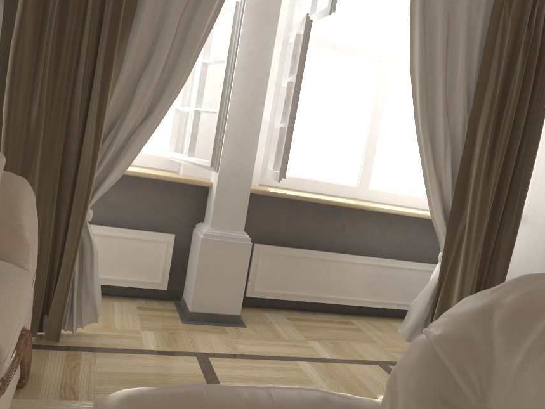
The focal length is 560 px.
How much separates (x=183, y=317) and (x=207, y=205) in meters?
0.67

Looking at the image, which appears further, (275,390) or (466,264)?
(466,264)

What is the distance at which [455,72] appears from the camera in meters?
3.15

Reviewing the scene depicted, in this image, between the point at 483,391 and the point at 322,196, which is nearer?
the point at 483,391

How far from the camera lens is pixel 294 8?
366 centimetres

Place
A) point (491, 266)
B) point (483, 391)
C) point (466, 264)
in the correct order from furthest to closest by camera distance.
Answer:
point (491, 266) → point (466, 264) → point (483, 391)

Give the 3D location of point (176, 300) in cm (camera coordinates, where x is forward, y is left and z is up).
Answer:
(358, 61, -61)

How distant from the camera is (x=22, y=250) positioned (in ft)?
6.45

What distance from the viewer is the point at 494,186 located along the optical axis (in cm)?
328

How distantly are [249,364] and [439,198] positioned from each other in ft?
4.69

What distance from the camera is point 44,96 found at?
97.0 inches

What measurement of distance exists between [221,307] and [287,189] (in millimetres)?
996

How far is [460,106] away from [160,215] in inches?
74.6

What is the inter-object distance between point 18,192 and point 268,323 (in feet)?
5.94

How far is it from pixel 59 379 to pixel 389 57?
292cm

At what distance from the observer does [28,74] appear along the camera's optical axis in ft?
8.01

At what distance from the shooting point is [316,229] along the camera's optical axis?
12.5 feet

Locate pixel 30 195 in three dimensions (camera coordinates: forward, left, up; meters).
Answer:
(2.14, 0.91, 0.03)

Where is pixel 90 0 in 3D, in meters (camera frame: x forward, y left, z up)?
(2.51, 0.80, 0.89)

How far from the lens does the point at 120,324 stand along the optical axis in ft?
9.81

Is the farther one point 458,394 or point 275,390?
point 275,390

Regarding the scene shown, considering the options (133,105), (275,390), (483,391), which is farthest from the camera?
(133,105)

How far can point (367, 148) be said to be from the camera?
3.96 meters
